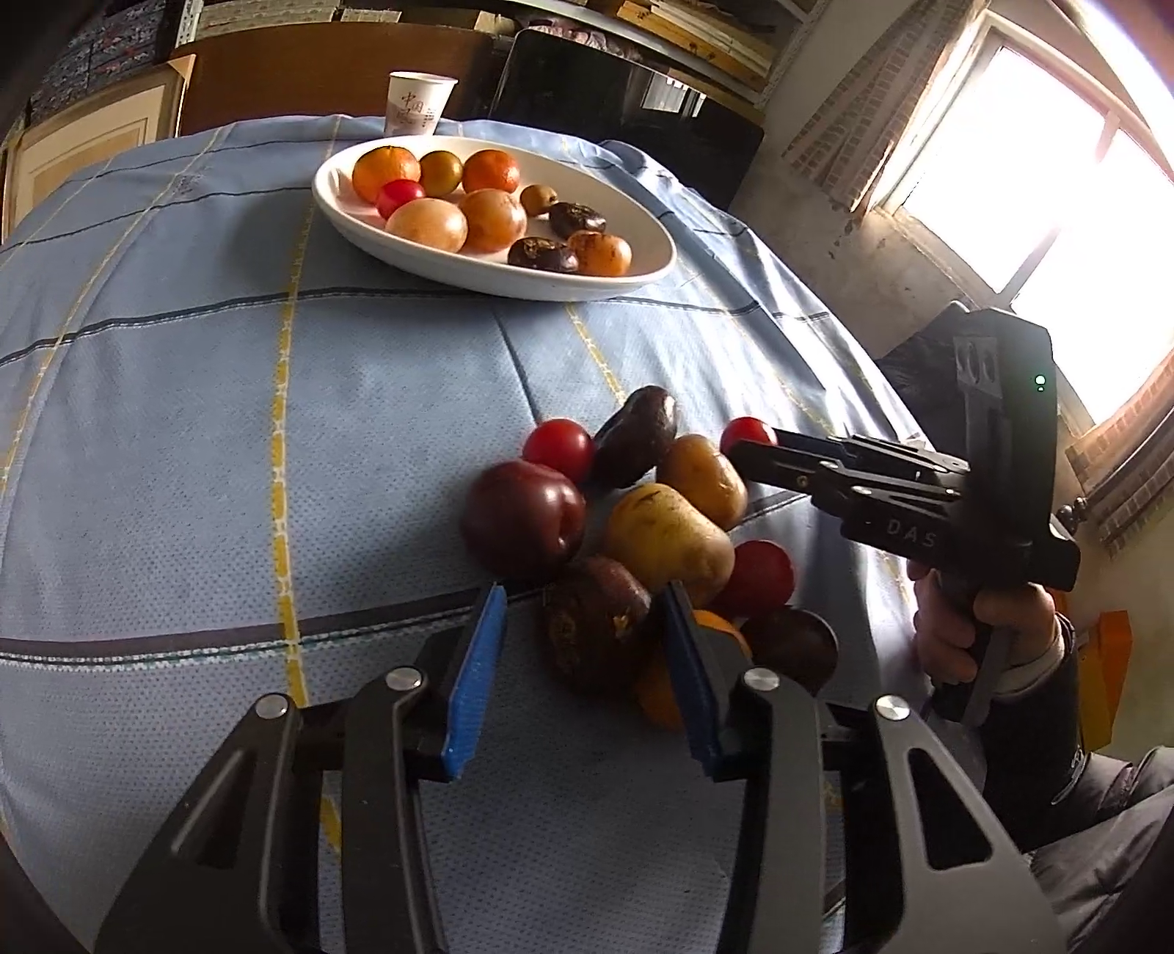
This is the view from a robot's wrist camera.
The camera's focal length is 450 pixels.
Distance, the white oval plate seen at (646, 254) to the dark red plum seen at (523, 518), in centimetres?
25.4
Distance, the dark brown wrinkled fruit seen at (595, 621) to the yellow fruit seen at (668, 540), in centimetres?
3.5
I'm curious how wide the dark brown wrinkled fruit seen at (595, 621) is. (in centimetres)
3.6
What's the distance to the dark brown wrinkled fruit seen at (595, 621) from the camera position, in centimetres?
11.8
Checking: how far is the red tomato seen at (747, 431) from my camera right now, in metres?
0.209
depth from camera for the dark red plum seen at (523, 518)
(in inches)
5.0
